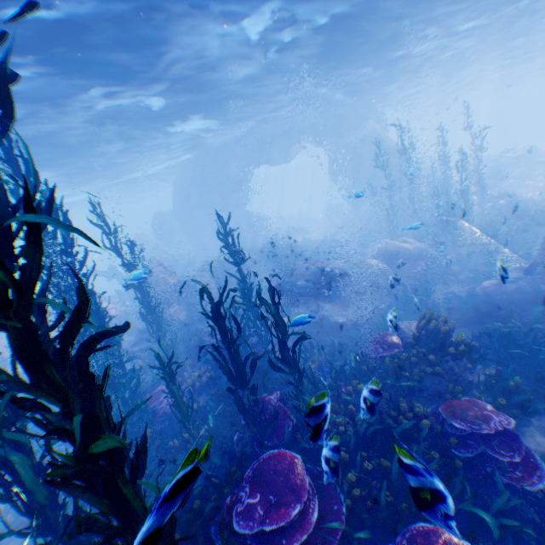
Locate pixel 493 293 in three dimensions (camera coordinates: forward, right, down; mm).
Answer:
(9234, 7489, 707)

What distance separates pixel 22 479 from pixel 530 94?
11063cm

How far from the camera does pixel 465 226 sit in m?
13.7

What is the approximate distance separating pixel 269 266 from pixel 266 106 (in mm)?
12289

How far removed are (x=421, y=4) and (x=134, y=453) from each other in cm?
1967

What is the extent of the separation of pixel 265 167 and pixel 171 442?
5922 centimetres

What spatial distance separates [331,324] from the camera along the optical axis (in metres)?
12.3

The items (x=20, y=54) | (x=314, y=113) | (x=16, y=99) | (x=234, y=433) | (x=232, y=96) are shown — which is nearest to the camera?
(x=234, y=433)

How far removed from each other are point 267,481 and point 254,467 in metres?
0.33

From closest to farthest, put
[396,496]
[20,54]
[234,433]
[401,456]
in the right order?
[401,456]
[396,496]
[234,433]
[20,54]

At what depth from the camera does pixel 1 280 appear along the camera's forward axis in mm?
1566

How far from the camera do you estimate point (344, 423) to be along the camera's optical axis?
230 inches

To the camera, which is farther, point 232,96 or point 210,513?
point 232,96

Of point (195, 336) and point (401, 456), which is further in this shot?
point (195, 336)

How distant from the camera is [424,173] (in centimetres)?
3066

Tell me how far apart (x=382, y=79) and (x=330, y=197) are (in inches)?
1614

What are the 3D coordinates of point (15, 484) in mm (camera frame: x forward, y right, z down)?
(3332, -3139, 2598)

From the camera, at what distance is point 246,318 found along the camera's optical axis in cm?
924

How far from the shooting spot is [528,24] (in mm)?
19734

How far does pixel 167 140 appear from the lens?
2216cm

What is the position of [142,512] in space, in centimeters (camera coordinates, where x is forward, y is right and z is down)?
(208, -99, 183)

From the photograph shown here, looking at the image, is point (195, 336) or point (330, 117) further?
point (330, 117)

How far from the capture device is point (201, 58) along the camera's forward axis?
12.1 m
